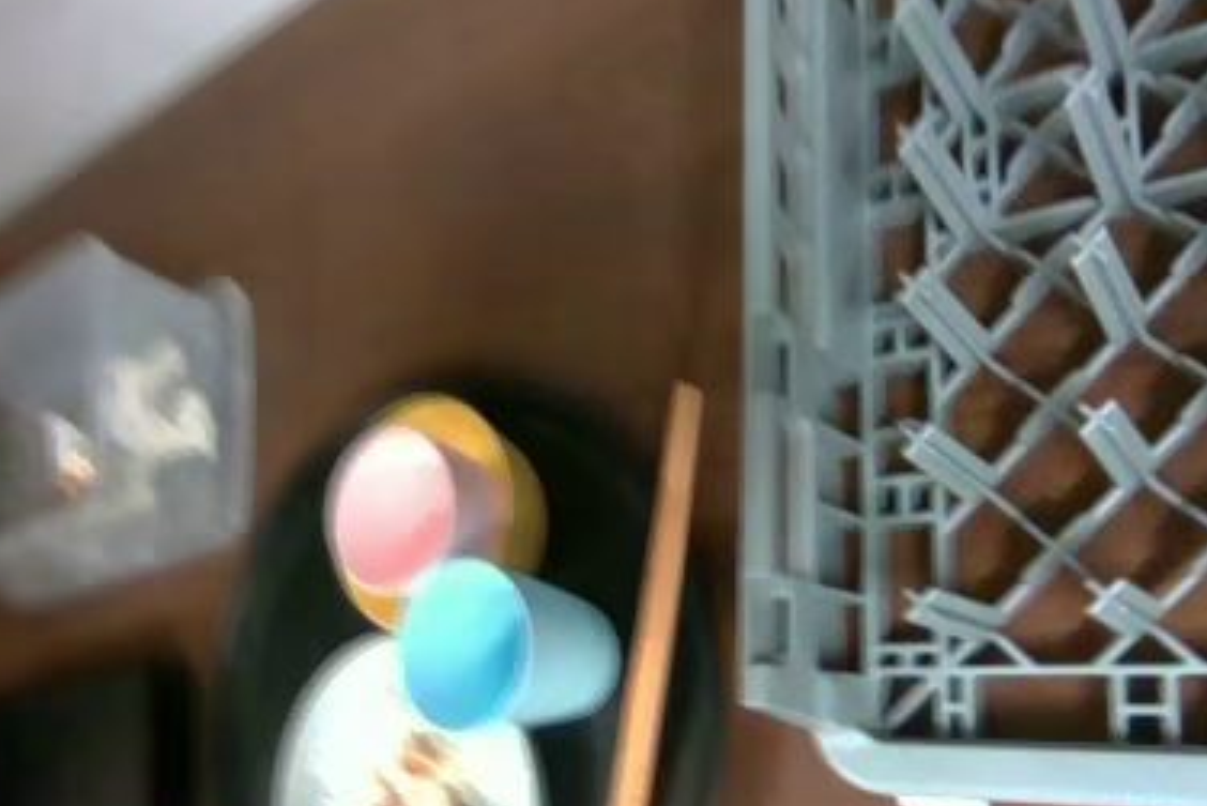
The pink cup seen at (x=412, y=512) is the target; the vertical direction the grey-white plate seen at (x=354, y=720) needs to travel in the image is up.
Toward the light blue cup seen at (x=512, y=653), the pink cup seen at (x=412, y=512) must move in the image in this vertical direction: down.
